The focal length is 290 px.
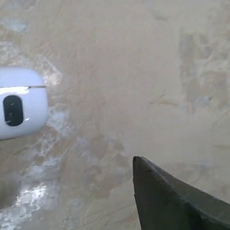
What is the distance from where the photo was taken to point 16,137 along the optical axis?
0.17m

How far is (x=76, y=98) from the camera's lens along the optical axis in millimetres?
219

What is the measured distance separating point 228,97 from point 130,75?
135mm

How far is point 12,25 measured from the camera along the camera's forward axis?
0.19 m

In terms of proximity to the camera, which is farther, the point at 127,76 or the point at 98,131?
the point at 127,76

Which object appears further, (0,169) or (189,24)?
(189,24)

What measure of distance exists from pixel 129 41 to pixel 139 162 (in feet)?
0.47

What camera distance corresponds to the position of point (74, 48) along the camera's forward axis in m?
0.22

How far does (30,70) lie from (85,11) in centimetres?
7.9

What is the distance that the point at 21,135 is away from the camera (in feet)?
0.57

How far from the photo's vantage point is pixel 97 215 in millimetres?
225

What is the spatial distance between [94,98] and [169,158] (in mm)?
97

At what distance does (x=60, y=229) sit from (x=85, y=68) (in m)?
0.12

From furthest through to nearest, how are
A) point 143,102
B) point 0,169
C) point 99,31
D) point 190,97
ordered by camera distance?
point 190,97 > point 143,102 > point 99,31 > point 0,169

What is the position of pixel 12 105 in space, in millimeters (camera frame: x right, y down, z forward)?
(-61, -6, 165)

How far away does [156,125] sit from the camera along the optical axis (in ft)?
0.88

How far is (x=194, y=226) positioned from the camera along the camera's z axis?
0.08 metres

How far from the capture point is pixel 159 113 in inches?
10.62

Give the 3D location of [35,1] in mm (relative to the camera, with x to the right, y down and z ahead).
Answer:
(-58, -82, 201)

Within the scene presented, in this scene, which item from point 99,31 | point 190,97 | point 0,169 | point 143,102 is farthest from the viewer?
point 190,97

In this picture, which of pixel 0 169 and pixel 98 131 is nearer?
pixel 0 169

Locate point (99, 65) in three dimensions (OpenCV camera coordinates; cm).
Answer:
(-1.3, -3.9, 23.2)
